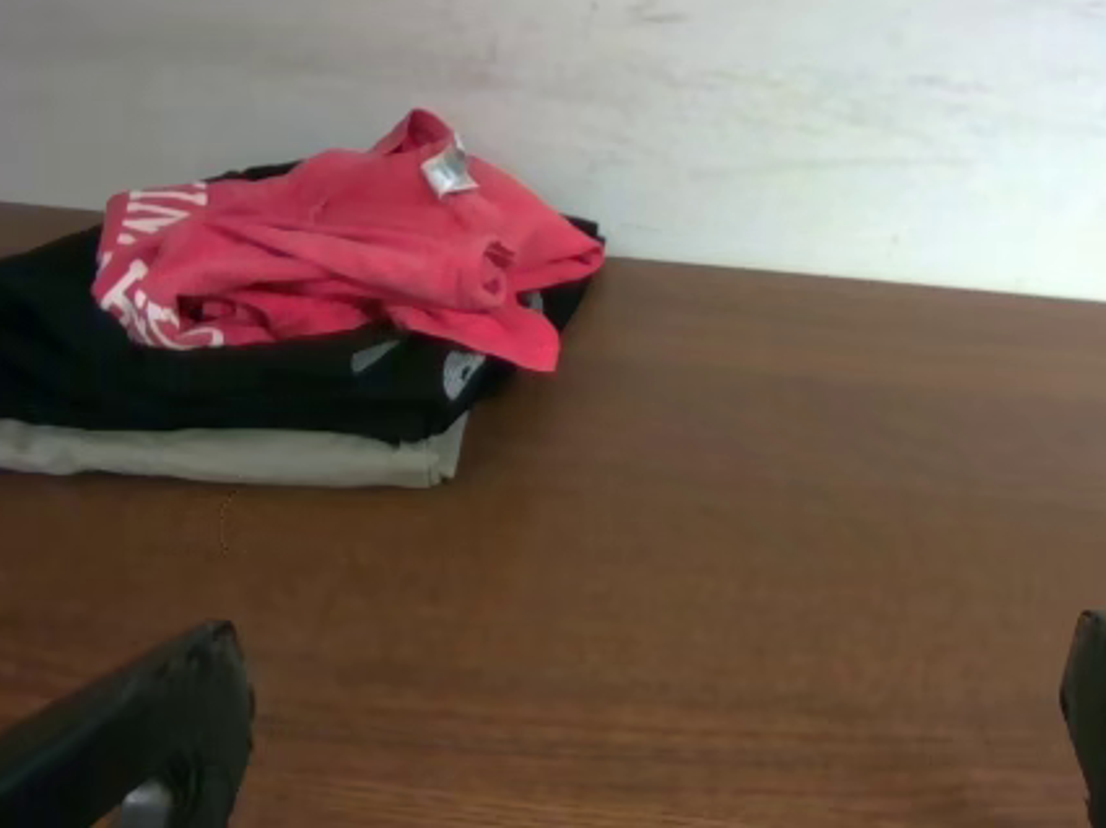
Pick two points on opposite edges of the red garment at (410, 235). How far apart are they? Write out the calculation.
Real span: about 27.3 cm
Edge pixels: (106, 216), (601, 247)
Apparent span = sqrt((601 - 106)^2 + (247 - 216)^2) = 496 px
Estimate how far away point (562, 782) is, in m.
0.27
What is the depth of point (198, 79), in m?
0.59
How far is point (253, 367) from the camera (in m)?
0.36
